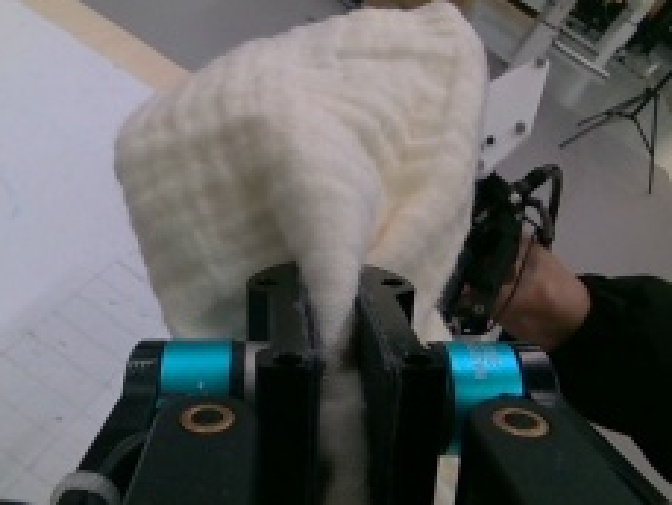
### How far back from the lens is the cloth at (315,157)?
11.4 cm

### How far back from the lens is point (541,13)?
367.3 cm

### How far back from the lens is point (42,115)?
43.7 cm

